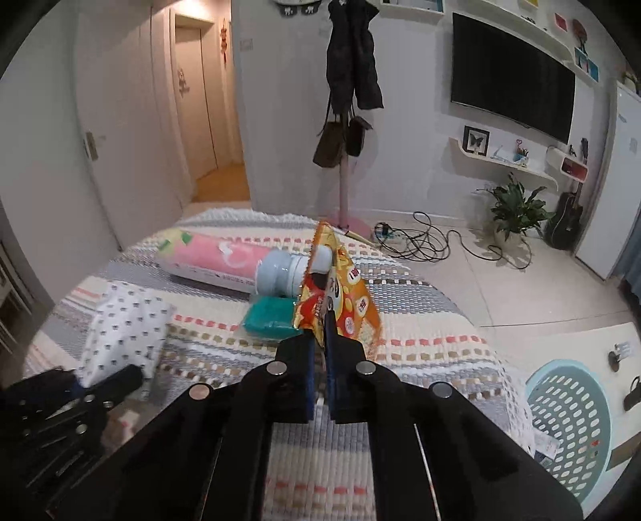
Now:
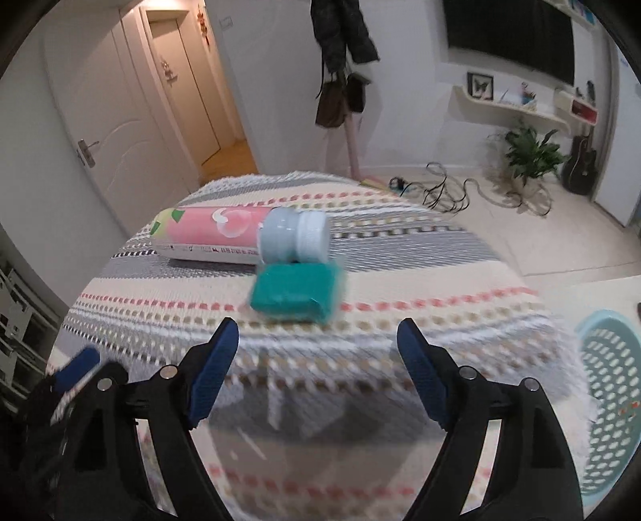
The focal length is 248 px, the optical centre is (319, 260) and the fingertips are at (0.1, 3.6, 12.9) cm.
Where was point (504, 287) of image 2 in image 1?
[457, 335]
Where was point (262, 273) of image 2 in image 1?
[255, 302]
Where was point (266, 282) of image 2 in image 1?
[259, 310]
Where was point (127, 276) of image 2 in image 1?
[127, 282]
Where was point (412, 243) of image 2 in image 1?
[381, 291]
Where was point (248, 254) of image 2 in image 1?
[245, 283]
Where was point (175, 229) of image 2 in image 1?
[183, 250]
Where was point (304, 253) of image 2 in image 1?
[292, 290]
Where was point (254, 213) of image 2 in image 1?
[256, 250]
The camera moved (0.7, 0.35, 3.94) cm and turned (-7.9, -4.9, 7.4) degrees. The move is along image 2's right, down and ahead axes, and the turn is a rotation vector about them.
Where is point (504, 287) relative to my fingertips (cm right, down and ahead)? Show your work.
Match in image 1: (457, 335)
Lens distortion: too large to triangulate
Estimated depth ≈ 14.6 cm
Right of the camera ≈ 13.8 cm
Down from the camera ≈ 2.0 cm
Offset = (right, down, depth) − fingertips = (13.8, 2.0, 14.6) − (0.1, 3.6, 12.9) = (13.7, -1.6, 1.7) cm
Is that point where the fingertips would close? no
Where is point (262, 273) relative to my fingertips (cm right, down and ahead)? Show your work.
Match in image 1: (255, 302)
Lens distortion: small
Corrected for the turn = (255, 302) rotated by (7.9, 4.9, -7.4) degrees = (282, 273)
Disparity in x = 282 − 262 = 20 px
Pixels from centre = 282 − 319 = -37 px
Depth = (focal length × move right − pixels from centre × move ahead) / disparity = (248 × 0.7 − (-37) × 3.94) / 20 = (173.6 − (-145.78)) / 20 = 319.38 / 20 = 16.0 cm
Right of the camera = (x − centre x) × depth / focal length = (262 − 319) × 16.0 / 248 = -3.7 cm
Down from the camera = (y − centre y) × depth / focal length = (273 − 260) × 16.0 / 248 = 0.8 cm
Offset = (right, down, depth) − fingertips = (-3.7, 0.8, 16.0) − (0.1, 3.6, 12.9) = (-3.8, -2.8, 3.1) cm
Is that point where the fingertips would close? no
